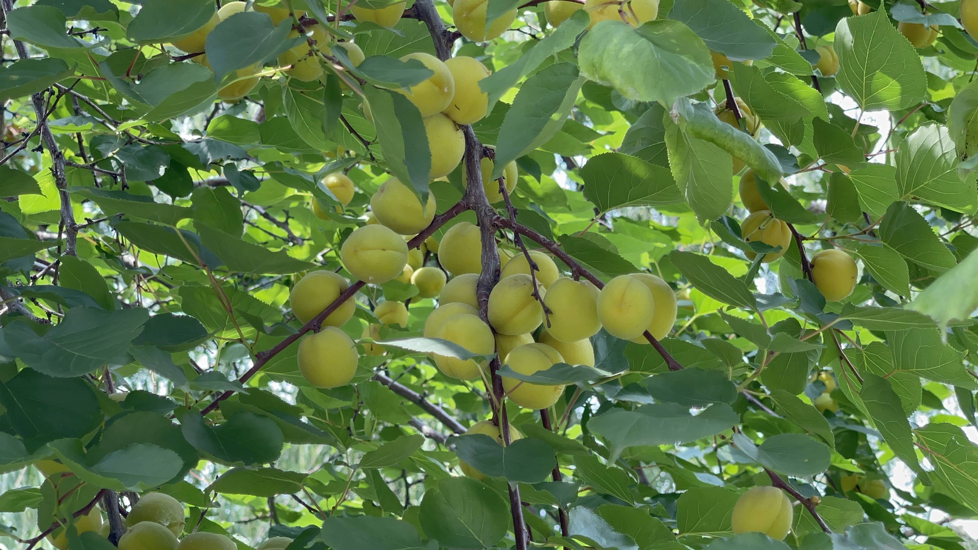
Query: Out of the green leaf at x=660, y=425 and the yellow apricot at x=321, y=298, which is closer in?
Result: The green leaf
Query: Out of the small unripe fruit at x=401, y=207 and the spot at pixel x=972, y=299, which is closer in?
Result: The spot at pixel x=972, y=299
Query: Out of the spot at pixel x=776, y=233 and the spot at pixel x=43, y=390, which is closer in?
Result: The spot at pixel x=43, y=390
Query: need distance the small unripe fruit at x=401, y=207 to the green leaf at x=660, y=425
Give it in mm.
Result: Approximately 233 mm
Query: depth from camera for the spot at pixel x=929, y=248
Give it in mm.
Result: Approximately 659 mm
